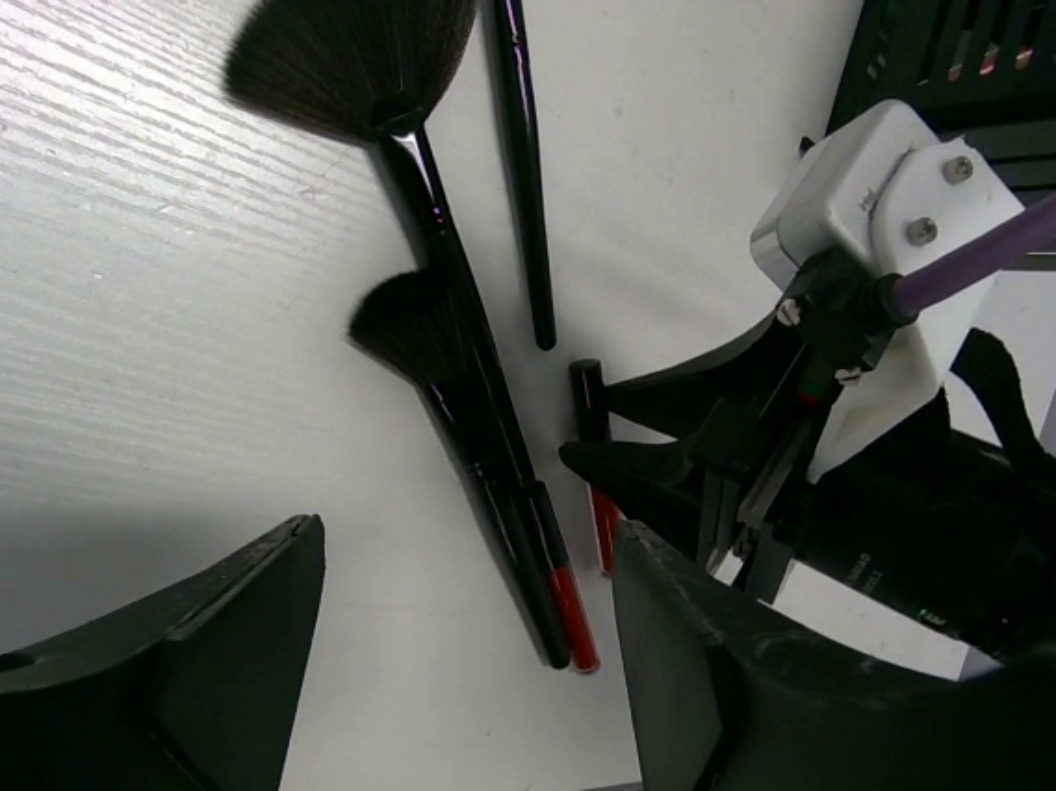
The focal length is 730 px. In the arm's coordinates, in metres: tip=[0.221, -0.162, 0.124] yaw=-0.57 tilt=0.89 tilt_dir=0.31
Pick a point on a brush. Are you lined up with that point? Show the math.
Brush: at (507, 32)
Spot straight below the gripper: (264, 441)
Error right in the image ≈ 0.087 m
Error up in the image ≈ 0.131 m
Image right, in the arm's axes = (cos(yaw), sin(yaw)) = (cos(-0.57), sin(-0.57)) = (0.842, -0.540)
Image up, in the arm's axes = (-sin(yaw), cos(yaw)) = (0.540, 0.842)
Move = error right × image right + error up × image up = 0.087 × (0.842, -0.540) + 0.131 × (0.540, 0.842) = (0.144, 0.063) m
Target = tip + move = (0.221, -0.162) + (0.144, 0.063) = (0.365, -0.099) m
Length of the move = √(0.144² + 0.063²) = 0.157 m
Lined up (within 0.02 m)? 0.157 ≥ 0.02, so no
